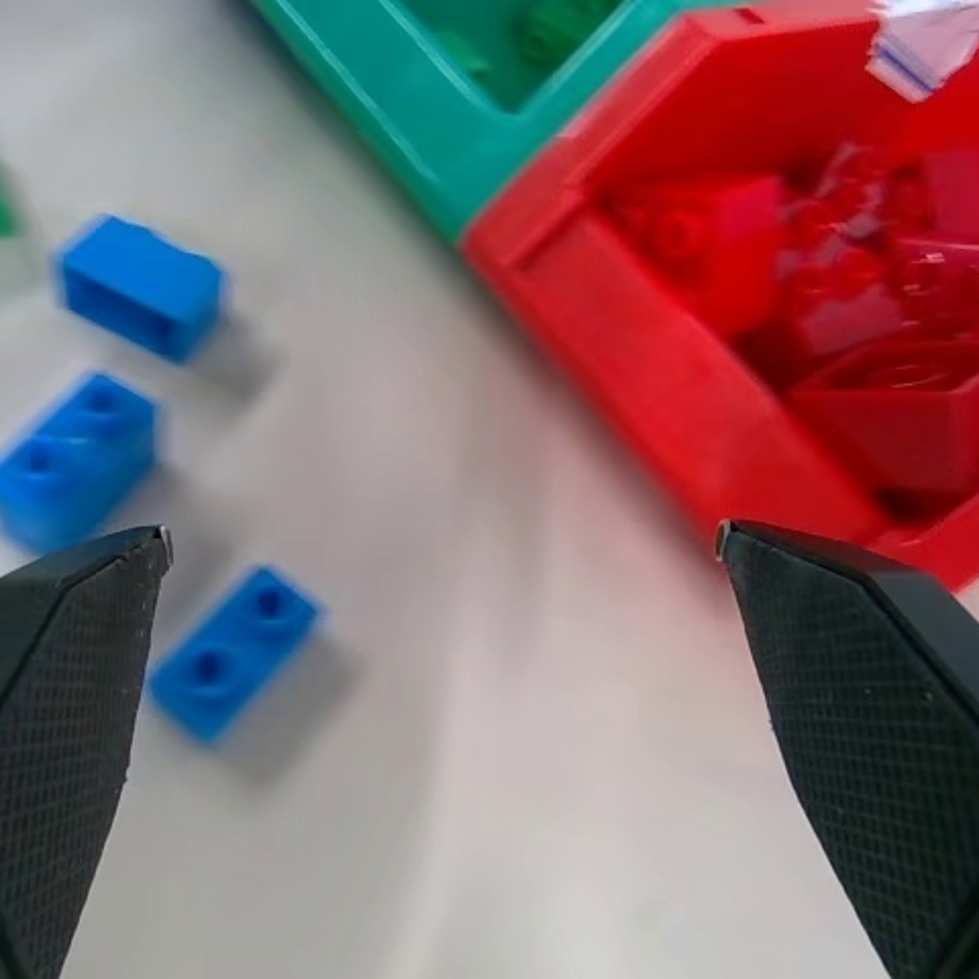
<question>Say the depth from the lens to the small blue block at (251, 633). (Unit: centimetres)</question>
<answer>15.1 centimetres.</answer>
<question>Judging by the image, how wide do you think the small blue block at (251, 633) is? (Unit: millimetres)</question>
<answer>17 millimetres.</answer>
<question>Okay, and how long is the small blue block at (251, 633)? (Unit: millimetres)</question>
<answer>32 millimetres.</answer>
